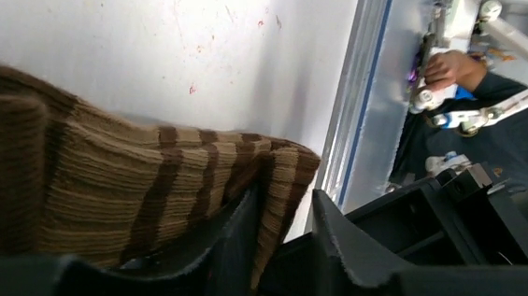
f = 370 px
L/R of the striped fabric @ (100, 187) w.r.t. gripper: left
